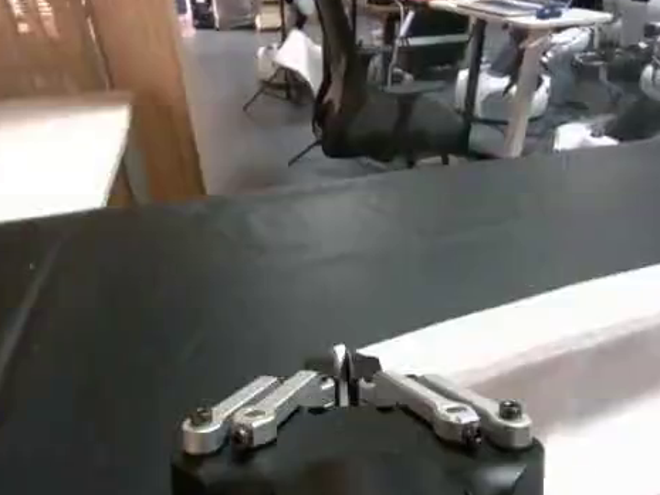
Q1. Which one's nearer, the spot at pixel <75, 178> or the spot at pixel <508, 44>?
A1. The spot at pixel <75, 178>

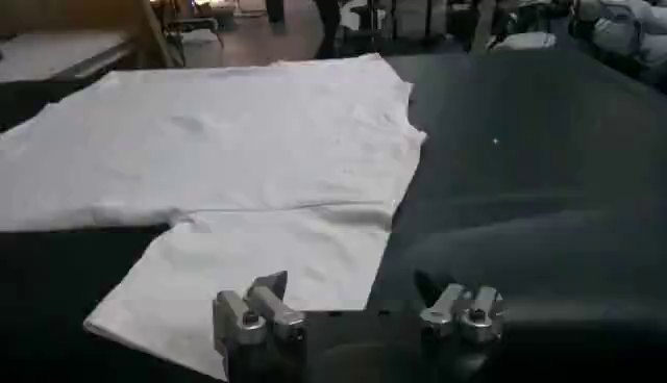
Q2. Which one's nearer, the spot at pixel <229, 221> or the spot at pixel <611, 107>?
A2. The spot at pixel <229, 221>

